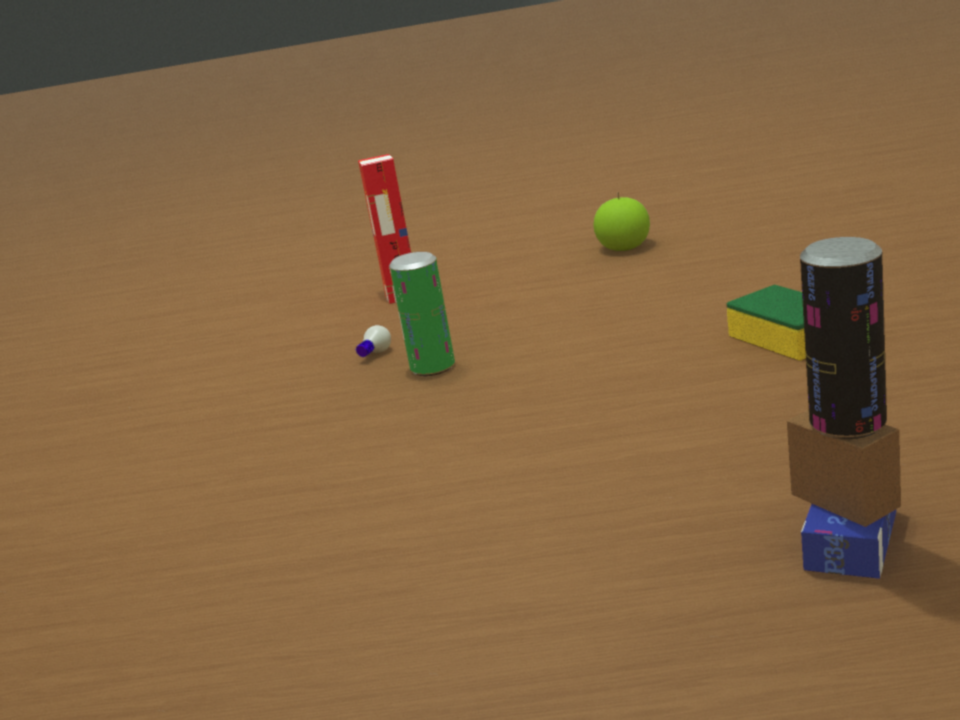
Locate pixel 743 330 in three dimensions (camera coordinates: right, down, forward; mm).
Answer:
(286, -32, 1218)

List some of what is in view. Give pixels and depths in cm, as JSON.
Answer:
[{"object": "can", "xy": [844, 336], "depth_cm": 75.4}, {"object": "bulb", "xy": [374, 341], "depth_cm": 135.2}]

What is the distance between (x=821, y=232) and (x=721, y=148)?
588 millimetres

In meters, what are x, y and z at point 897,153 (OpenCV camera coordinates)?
(0.686, -0.339, 1.845)

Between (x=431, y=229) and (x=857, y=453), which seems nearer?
(x=857, y=453)

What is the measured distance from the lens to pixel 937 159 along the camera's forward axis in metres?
1.77

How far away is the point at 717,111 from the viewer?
7.857 feet

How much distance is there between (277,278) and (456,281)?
0.33 m

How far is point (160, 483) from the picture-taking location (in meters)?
1.13

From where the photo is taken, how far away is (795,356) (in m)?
1.16

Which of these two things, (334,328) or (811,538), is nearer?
(811,538)

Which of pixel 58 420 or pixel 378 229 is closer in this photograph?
pixel 58 420

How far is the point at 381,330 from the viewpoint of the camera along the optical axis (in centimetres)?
136.1

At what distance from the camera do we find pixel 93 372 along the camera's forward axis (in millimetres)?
1480

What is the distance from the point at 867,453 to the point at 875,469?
0.057ft

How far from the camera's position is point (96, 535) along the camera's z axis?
41.32 inches

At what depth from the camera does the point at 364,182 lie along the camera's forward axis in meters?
1.49

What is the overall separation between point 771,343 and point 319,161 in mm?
1631
